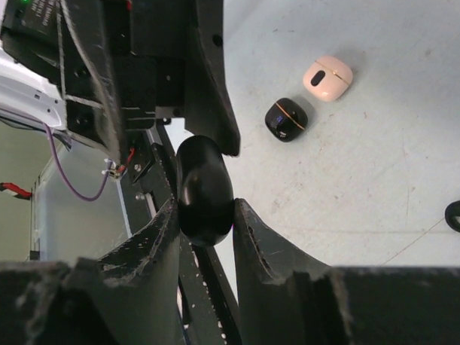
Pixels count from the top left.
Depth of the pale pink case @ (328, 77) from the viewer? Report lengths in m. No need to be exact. 0.35 metres.
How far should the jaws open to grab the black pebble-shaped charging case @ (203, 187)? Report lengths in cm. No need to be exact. 2 centimetres.
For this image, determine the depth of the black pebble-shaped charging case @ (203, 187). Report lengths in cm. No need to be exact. 13 centimetres.
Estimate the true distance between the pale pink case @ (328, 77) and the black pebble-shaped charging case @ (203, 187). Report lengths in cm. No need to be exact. 27 centimetres.
